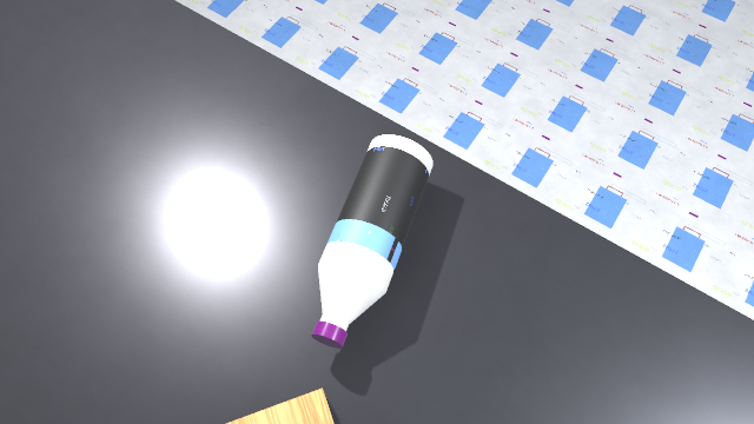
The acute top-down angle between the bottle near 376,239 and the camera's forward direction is 19°.
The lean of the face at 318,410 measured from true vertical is 90°.
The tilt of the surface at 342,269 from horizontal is 29°.
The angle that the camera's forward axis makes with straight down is 27°.
